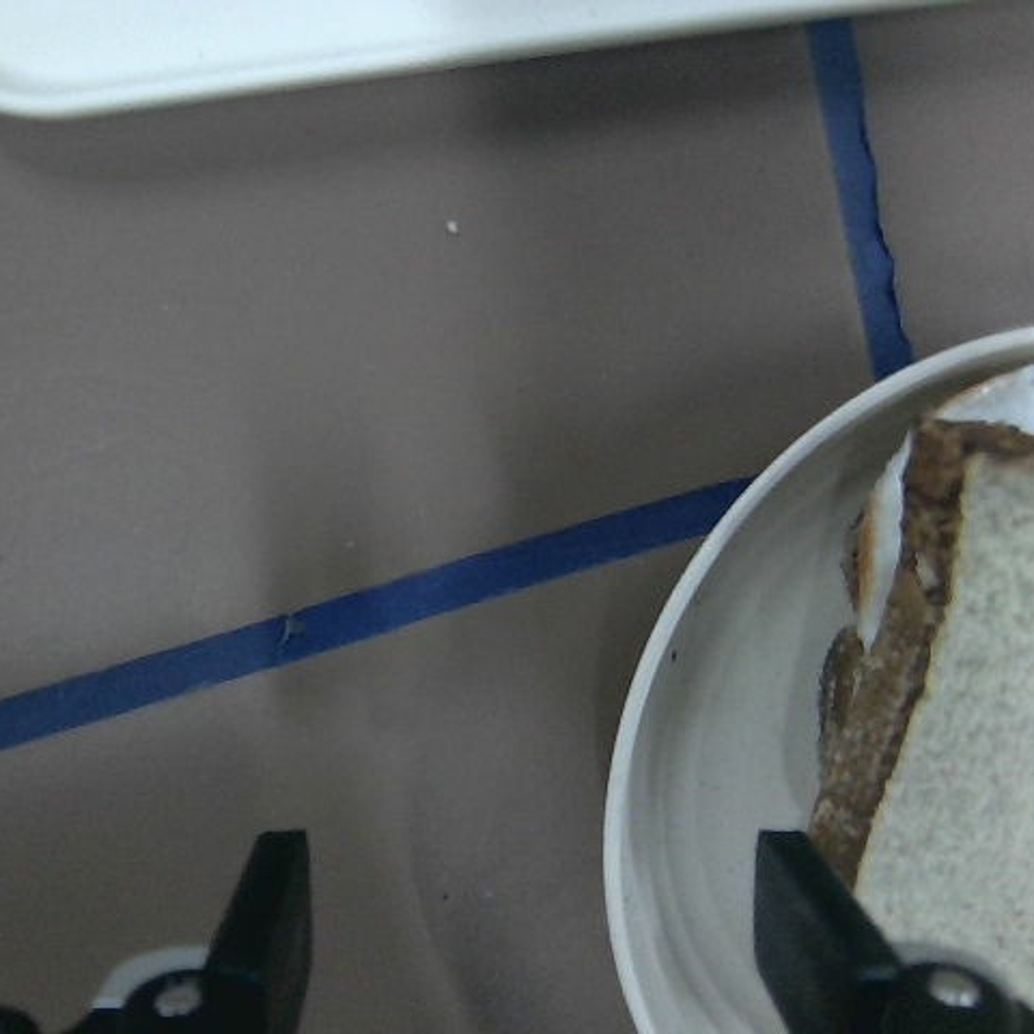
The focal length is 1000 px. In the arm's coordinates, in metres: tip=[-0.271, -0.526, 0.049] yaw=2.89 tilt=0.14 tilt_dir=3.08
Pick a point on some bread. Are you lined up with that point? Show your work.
Bread: at (972, 813)
Going straight down, the gripper lands at: (475, 768)
Offset right in the image ~ 0.085 m
Offset up in the image ~ 0.001 m
Image right, in the arm's axes = (cos(yaw), sin(yaw)) = (cos(2.89), sin(2.89)) = (-0.969, 0.249)
Image up, in the arm's axes = (-sin(yaw), cos(yaw)) = (-0.249, -0.969)
Move = offset right * image right + offset up * image up = 0.085 * (-0.969, 0.249) + 0.001 * (-0.249, -0.969) = (-0.083, 0.020) m
New position = tip + move = (-0.271, -0.526) + (-0.083, 0.020) = (-0.354, -0.506) m
Distance to move = sqrt((-0.083)**2 + 0.020**2) = 0.085 m
Lined up (within 0.02 m)? 0.085 >= 0.02, so no
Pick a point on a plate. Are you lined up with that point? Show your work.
Plate: at (714, 765)
Going straight down, the gripper lands at: (475, 768)
Offset right in the image ~ 0.051 m
Offset up in the image ~ 0.000 m
Image right, in the arm's axes = (cos(yaw), sin(yaw)) = (cos(2.89), sin(2.89)) = (-0.969, 0.249)
Image up, in the arm's axes = (-sin(yaw), cos(yaw)) = (-0.249, -0.969)
Move = offset right * image right + offset up * image up = 0.051 * (-0.969, 0.249) + 0.000 * (-0.249, -0.969) = (-0.049, 0.013) m
New position = tip + move = (-0.271, -0.526) + (-0.049, 0.013) = (-0.320, -0.513) m
Distance to move = sqrt((-0.049)**2 + 0.013**2) = 0.051 m
Lined up (within 0.02 m)? 0.051 >= 0.02, so no
